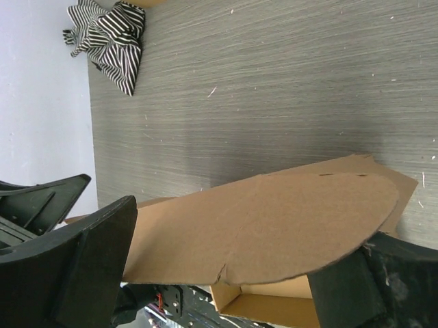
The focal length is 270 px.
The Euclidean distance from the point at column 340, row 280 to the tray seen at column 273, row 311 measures 34cm.
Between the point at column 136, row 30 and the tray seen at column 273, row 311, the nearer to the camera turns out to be the tray seen at column 273, row 311.
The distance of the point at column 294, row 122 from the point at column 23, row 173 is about 66cm.
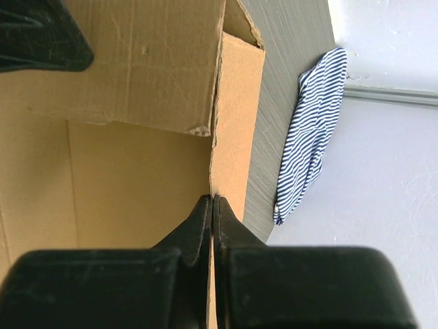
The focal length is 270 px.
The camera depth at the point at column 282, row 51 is 49cm.
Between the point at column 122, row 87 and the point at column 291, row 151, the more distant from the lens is the point at column 291, row 151.
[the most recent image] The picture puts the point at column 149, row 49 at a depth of 12cm.
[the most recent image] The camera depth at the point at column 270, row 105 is 51cm.
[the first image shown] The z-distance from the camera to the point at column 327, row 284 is 10cm.
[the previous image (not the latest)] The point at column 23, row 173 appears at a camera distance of 66cm.
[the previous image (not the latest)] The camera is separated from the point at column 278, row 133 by 38cm.
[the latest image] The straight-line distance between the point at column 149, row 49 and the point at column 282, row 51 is 43cm.
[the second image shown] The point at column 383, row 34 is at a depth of 60cm.
